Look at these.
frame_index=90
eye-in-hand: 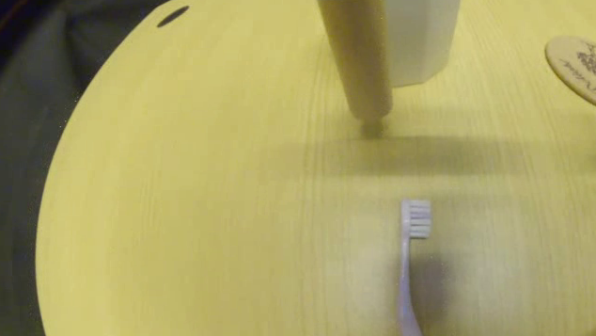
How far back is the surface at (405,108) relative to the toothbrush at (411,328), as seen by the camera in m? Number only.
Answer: 0.063
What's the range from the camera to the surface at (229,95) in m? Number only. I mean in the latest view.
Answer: 0.244
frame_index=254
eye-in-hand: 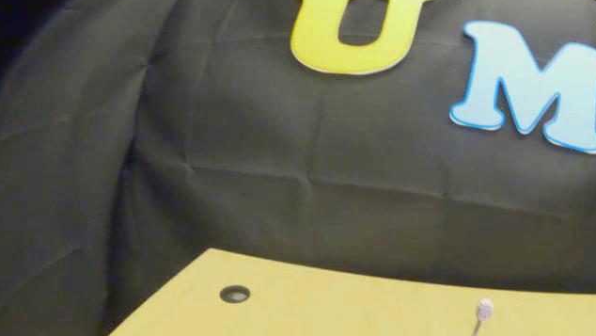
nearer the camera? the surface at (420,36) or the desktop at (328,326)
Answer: desktop at (328,326)
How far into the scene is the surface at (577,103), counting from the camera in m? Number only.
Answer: 0.463
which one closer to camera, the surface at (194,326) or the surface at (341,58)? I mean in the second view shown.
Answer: surface at (194,326)
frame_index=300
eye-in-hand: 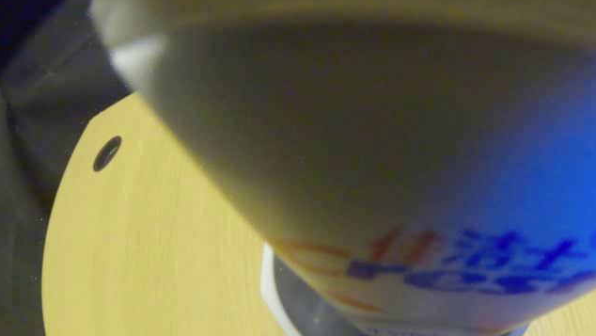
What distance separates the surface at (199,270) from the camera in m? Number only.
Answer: 0.189
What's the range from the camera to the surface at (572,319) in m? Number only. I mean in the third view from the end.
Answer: 0.090
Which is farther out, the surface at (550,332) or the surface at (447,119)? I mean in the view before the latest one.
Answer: surface at (447,119)
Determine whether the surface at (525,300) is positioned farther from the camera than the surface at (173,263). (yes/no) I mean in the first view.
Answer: No.
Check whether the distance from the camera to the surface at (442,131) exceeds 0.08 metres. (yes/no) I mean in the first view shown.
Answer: Yes.
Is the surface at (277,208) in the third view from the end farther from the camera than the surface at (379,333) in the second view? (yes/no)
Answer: No.
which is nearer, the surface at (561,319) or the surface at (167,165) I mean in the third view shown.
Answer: surface at (561,319)
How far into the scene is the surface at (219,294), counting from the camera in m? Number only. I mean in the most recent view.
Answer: 0.173
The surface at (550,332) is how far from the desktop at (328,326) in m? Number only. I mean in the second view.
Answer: 0.411
